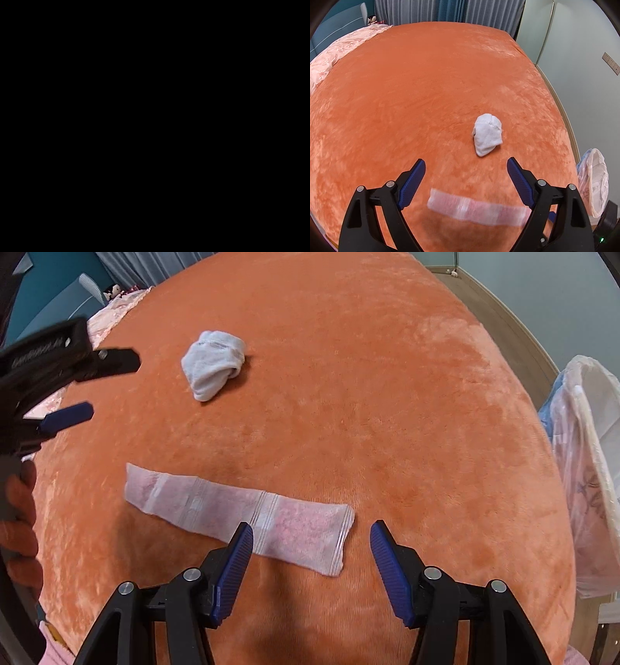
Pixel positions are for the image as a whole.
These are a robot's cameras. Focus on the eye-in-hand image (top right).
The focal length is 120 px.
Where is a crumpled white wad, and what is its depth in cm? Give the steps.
Position in the image: (488, 134)
Opposite edges: (483, 114), (491, 151)
Size in the image = √((491 − 483)² + (151 − 114)²) = 38 px
True size ≈ 6.8 cm
Distance = focal length × true size ÷ size in the image = 120 × 6.8 ÷ 38 = 21.5 cm
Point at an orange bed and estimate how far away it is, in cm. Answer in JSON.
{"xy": [426, 87], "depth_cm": 29.5}
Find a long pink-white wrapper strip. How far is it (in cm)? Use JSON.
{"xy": [476, 210], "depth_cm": 15.6}
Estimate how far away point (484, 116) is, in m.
0.211
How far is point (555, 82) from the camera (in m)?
1.177
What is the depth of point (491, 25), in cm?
124.4
